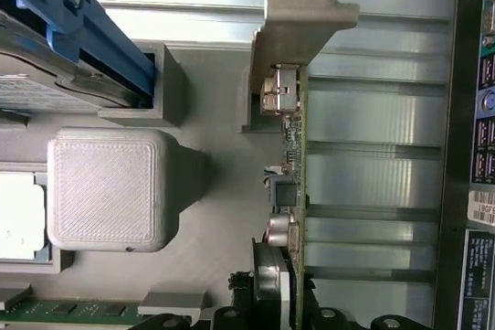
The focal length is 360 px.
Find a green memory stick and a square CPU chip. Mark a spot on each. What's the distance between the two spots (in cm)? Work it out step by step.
Green memory stick: at (49, 310), depth ~ 20.8 cm
Square CPU chip: at (7, 216), depth ~ 20.5 cm
Offset in the image plane ~ 6.0 cm
Depth offset = 20.8 - 20.5 = 0.3 cm
Straight-line distance = sqrt(offset in the image plane**2 + depth offset**2) = sqrt(6.0**2 + 0.3**2) = 6.0 cm
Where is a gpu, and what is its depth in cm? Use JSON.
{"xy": [291, 186], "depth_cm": 13.0}
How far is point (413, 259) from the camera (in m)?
0.230
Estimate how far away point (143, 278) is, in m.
0.225
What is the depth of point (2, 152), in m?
0.219
